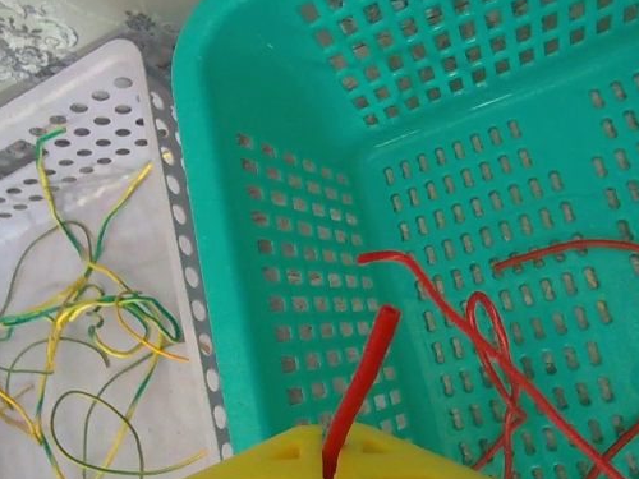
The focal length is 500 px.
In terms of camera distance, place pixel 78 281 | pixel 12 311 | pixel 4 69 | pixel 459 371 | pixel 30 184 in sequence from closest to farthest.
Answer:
1. pixel 459 371
2. pixel 4 69
3. pixel 30 184
4. pixel 78 281
5. pixel 12 311

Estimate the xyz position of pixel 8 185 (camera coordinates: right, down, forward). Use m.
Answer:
(-0.184, -0.032, 0.295)

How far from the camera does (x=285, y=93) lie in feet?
0.703

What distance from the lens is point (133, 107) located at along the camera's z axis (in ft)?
0.873

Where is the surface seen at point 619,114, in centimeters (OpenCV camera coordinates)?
(12.9, -5.4, 21.5)

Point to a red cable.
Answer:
(361, 382)

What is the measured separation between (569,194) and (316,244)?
0.372 ft

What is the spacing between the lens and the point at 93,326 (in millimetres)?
313

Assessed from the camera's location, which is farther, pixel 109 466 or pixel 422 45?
pixel 109 466

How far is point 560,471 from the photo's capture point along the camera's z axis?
0.199 metres

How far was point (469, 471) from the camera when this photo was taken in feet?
0.230

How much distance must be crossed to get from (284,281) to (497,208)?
0.368ft

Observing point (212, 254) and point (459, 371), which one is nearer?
point (212, 254)

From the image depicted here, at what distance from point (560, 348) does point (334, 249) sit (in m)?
0.105

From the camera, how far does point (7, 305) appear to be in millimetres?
347

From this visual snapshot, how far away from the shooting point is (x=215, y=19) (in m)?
0.181

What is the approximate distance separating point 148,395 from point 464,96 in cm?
23.5

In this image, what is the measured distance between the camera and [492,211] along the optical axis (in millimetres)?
228
